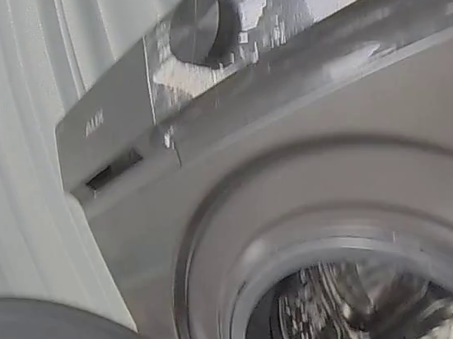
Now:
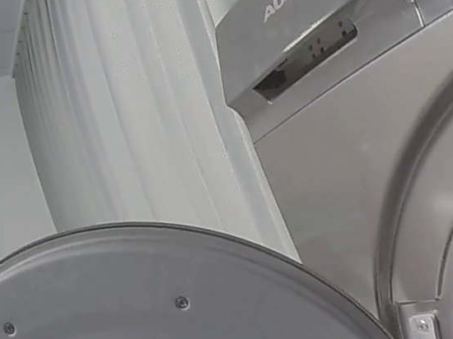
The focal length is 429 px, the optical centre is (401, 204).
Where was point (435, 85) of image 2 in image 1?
[194, 204]
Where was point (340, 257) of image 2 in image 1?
[154, 314]
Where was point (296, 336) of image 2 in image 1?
out of view
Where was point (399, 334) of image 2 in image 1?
out of view
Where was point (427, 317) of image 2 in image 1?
out of view
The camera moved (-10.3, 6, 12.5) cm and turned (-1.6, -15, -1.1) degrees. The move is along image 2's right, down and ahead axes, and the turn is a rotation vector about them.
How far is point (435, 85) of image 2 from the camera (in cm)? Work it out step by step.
Match in image 1: (194, 204)
Lens distortion: too large to triangulate
Estimated depth ≈ 25.7 cm
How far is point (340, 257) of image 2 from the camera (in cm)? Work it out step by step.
Match in image 1: (154, 314)
Lens distortion: too large to triangulate
Estimated depth ≈ 36.0 cm
